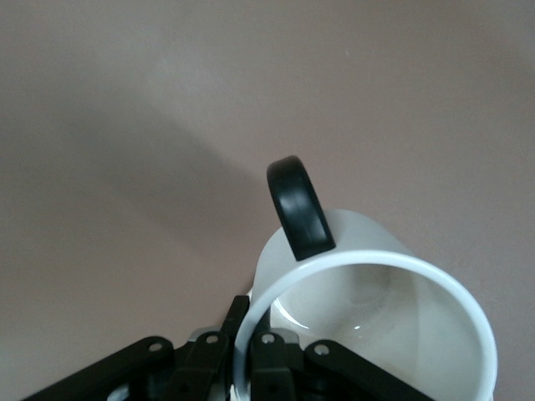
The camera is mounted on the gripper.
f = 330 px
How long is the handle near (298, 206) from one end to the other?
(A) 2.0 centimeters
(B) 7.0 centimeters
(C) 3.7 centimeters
(C)
